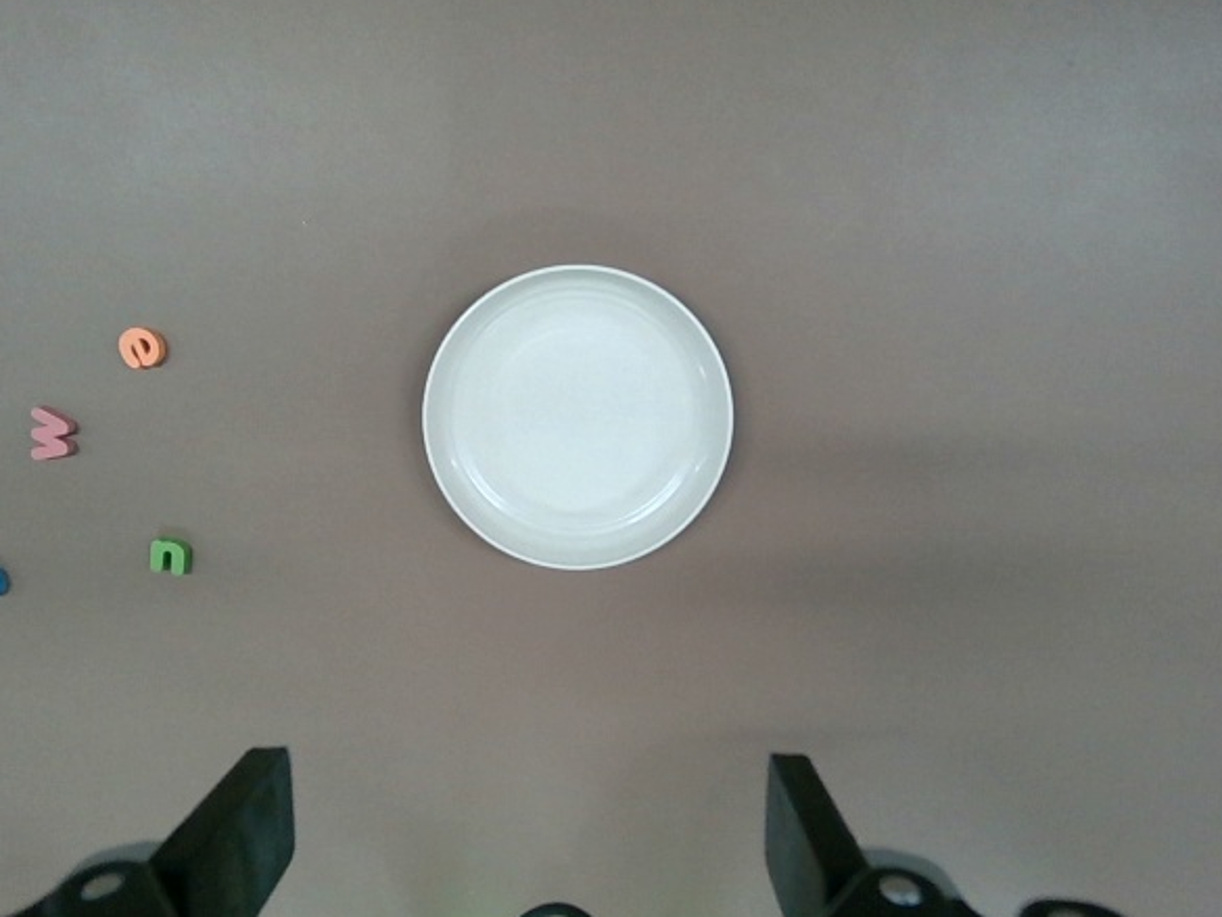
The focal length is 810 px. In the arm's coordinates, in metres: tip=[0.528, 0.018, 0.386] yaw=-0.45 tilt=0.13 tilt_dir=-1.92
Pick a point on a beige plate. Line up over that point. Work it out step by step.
Beige plate: pixel (579, 416)
Where the gripper would land: (560, 427)
Error right in the picture ≈ 0.013 m
Error up in the picture ≈ 0.006 m
Picture right, in the arm's axes = (cos(yaw), sin(yaw)) = (cos(-0.45), sin(-0.45)) = (0.900, -0.435)
Picture up, in the arm's axes = (-sin(yaw), cos(yaw)) = (0.435, 0.900)
Move = error right × picture right + error up × picture up = 0.013 × (0.900, -0.435) + 0.006 × (0.435, 0.900) = (0.014, 0.000) m
New position = tip + move = (0.528, 0.018) + (0.014, 0.000) = (0.542, 0.018) m
Distance to move = √(0.014² + 0.000²) = 0.014 m
Lined up to begin with (within 0.02 m)? 0.014 < 0.02, so yes
